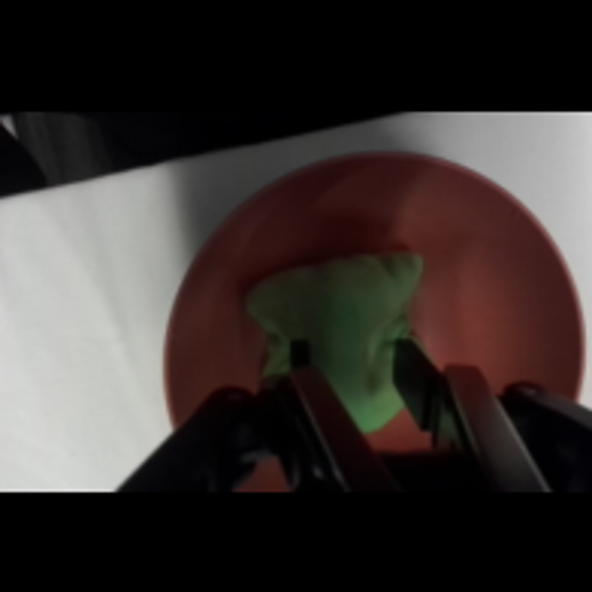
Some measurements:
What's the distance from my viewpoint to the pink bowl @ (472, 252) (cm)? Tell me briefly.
It's roughly 18.5 cm from the lens.

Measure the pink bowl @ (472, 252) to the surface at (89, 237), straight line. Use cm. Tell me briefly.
It comes to 19.8 cm.

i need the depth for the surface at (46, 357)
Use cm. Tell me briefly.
I'd say 19.6 cm.

